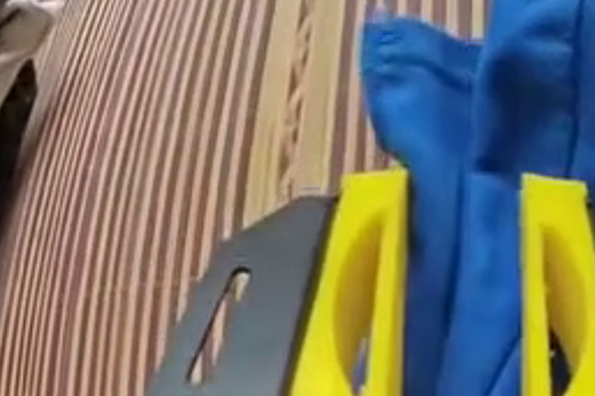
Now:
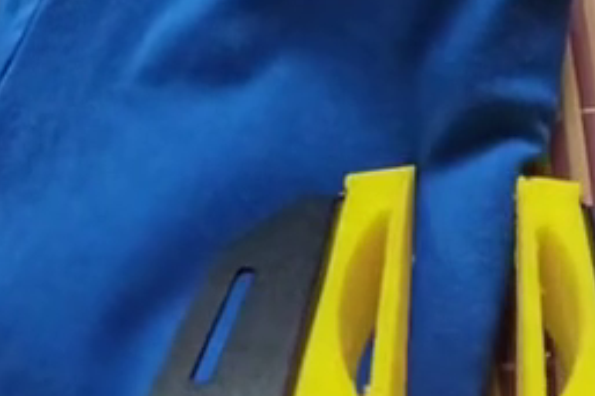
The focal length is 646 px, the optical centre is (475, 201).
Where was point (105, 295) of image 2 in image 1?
out of view
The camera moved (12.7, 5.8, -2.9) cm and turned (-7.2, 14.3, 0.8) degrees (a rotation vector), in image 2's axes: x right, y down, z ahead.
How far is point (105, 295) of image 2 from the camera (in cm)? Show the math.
Match in image 1: out of view, so can't triangulate
Estimated depth ≈ 17.7 cm
